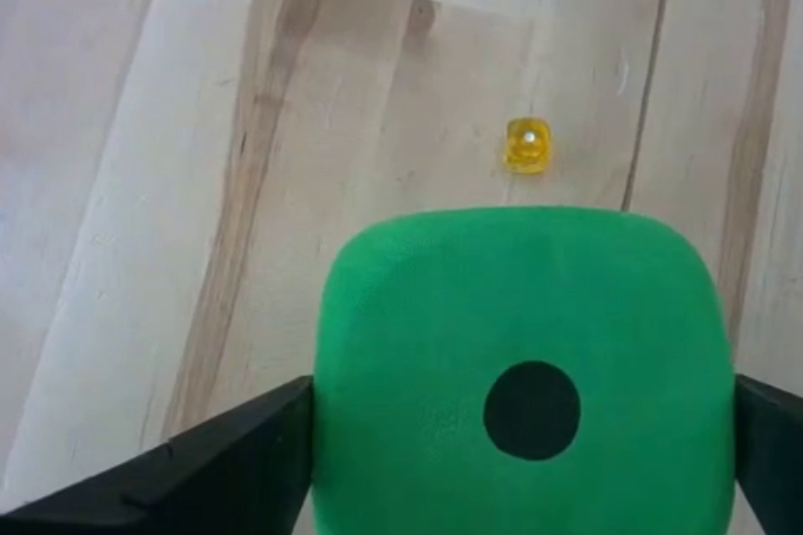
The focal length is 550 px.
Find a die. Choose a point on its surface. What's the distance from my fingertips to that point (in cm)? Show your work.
Where the fingertips would meet: at (524, 394), depth ≈ 11.0 cm
Die: at (522, 411), depth ≈ 9.8 cm
Ahead = object depth - fingertip depth = 9.8 - 11.0 = -1.2 cm
Right of the fingertips ≈ -0.1 cm
Down from the fingertips ≈ 0.1 cm
Straight-line distance = √(ahead² + right² + down²) = √((-1.2)² + (-0.1)² + 0.1²) = 1.2 cm
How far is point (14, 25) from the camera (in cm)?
18.3
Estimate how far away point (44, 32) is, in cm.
18.3
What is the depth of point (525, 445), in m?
0.097
